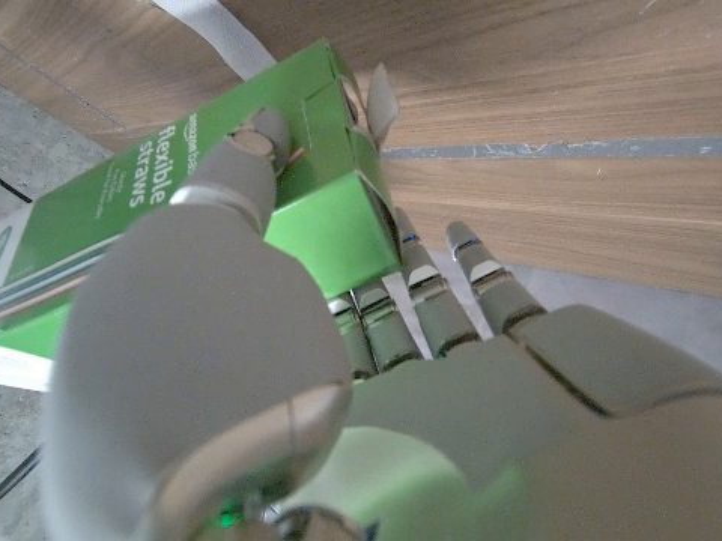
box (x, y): (172, 166)
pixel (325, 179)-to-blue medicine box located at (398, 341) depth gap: Can't see any blue medicine box.
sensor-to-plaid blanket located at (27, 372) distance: Can't see any plaid blanket.
